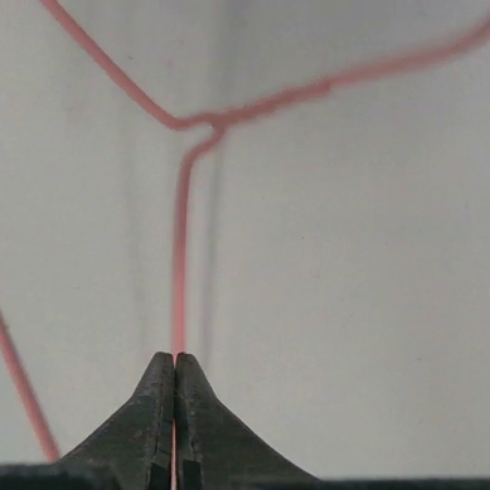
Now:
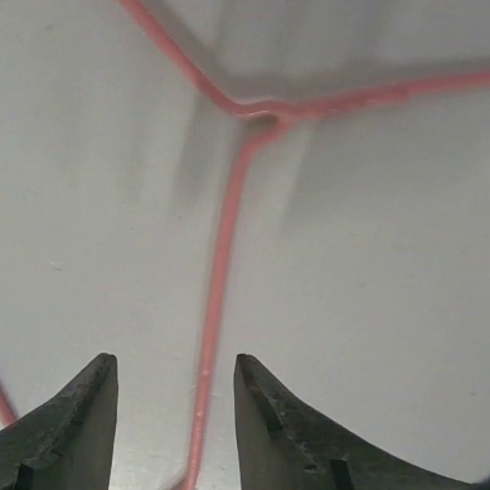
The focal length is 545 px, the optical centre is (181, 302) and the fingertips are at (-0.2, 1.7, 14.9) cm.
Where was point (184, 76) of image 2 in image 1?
[133, 99]
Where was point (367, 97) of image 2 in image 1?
[293, 96]
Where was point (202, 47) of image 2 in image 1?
[147, 75]
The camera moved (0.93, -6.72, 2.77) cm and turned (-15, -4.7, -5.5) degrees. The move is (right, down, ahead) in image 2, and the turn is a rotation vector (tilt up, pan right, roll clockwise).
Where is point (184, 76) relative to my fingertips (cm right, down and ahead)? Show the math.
Match in image 1: (133, 99)
Lens distortion: small
With the camera's turn undone = (133, 99) rotated by (15, 4.7, 5.5) degrees = (204, -87)
Parallax in y = -87 − 76 = -163 px
Pixels from centre = -87 − 302 = -389 px
Depth = (focal length × move down − pixels from centre × move ahead) / parallax = (545 × (-6.72) − (-389) × 2.77) / (-163) = (-3662.4 − (-1077.53)) / (-163) = -2584.87 / (-163) = 15.9 cm
Right of the camera = (x − centre x) × depth / focal length = (184 − 181) × 15.9 / 545 = 0.1 cm
Down from the camera = (y − centre y) × depth / focal length = (76 − 302) × 15.9 / 545 = -6.6 cm
Offset = (right, down, depth) − fingertips = (0.1, -6.6, 15.9) − (-0.2, 1.7, 14.9) = (0.3, -8.3, 1.0) cm
Would the fingertips close on that exact spot? no
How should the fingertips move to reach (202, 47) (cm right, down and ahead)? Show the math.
Match in image 1: (147, 75)
Lens distortion: small
With the camera's turn undone = (147, 75) rotated by (15, 4.7, 5.5) degrees = (223, -118)
Parallax in y = -118 − 47 = -165 px
Pixels from centre = -118 − 302 = -420 px
Depth = (focal length × move down − pixels from centre × move ahead) / parallax = (545 × (-6.72) − (-420) × 2.77) / (-165) = (-3662.4 − (-1163.4)) / (-165) = -2499 / (-165) = 15.1 cm
Right of the camera = (x − centre x) × depth / focal length = (202 − 181) × 15.1 / 545 = 0.6 cm
Down from the camera = (y − centre y) × depth / focal length = (47 − 302) × 15.1 / 545 = -7.1 cm
Offset = (right, down, depth) − fingertips = (0.6, -7.1, 15.1) − (-0.2, 1.7, 14.9) = (0.8, -8.8, 0.2) cm
Would the fingertips close on that exact spot? no
